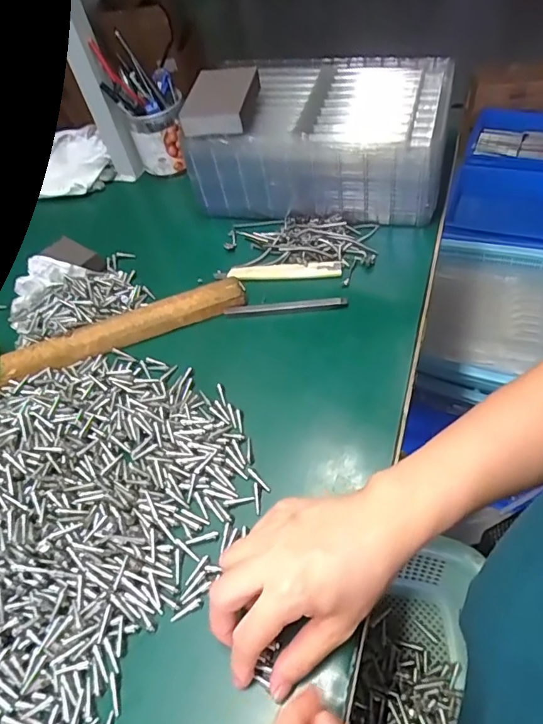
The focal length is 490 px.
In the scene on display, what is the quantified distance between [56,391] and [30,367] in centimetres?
4.5

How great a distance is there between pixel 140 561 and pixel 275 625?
0.412 feet

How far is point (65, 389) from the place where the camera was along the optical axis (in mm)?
462

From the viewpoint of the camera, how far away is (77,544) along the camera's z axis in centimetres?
35.8

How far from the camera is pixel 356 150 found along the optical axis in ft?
1.56

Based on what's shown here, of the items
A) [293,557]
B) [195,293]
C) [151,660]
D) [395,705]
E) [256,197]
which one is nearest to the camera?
[293,557]

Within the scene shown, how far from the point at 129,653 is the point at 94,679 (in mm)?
25

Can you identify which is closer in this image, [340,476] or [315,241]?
[340,476]

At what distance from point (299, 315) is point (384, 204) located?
161mm

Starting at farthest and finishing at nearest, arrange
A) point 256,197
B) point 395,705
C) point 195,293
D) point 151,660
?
point 256,197
point 195,293
point 395,705
point 151,660

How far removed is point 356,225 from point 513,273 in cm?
43.9

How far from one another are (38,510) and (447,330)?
59.7 cm

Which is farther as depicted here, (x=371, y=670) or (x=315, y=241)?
(x=315, y=241)

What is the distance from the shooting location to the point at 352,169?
1.637 ft

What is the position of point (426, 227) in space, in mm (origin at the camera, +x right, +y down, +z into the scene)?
(170, -147, 533)

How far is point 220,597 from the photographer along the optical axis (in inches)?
11.47

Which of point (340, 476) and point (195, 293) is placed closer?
point (340, 476)

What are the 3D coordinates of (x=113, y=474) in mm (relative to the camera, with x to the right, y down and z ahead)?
(-132, 94, 406)

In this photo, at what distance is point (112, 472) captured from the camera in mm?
408

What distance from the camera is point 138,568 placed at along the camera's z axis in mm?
353

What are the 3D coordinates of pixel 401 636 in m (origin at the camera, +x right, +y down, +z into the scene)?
(0.114, 0.239, 0.423)

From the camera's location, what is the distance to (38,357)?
1.578ft

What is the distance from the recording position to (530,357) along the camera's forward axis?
742 mm
